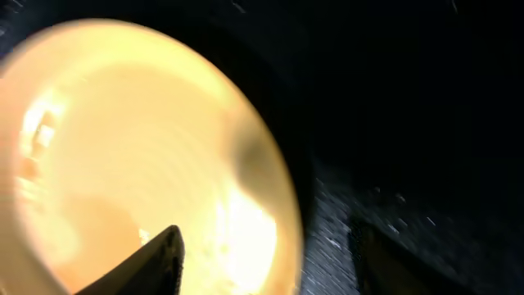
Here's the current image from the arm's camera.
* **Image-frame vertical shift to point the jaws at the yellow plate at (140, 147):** up
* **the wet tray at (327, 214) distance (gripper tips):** 4 centimetres
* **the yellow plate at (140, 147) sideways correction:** 6 centimetres left
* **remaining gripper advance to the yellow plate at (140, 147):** 5 centimetres
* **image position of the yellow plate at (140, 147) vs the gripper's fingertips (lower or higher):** higher
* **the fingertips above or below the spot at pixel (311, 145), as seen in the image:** below
